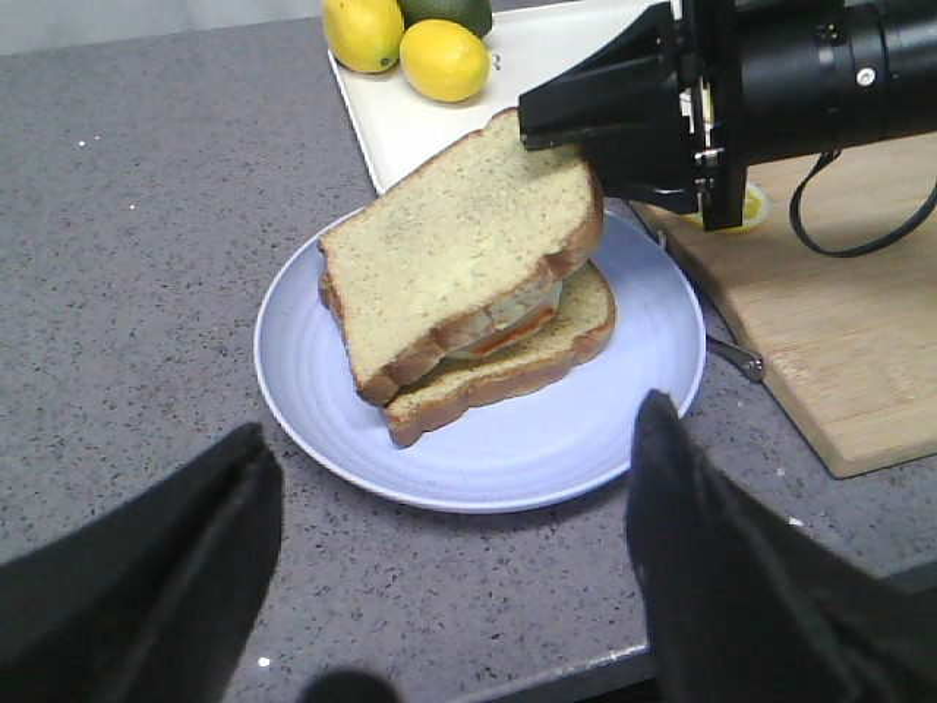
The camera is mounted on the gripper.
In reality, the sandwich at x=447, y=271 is 0.137 m wide.
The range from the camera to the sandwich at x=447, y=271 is 0.327 m.
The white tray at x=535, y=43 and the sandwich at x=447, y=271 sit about 0.396 m from each other.
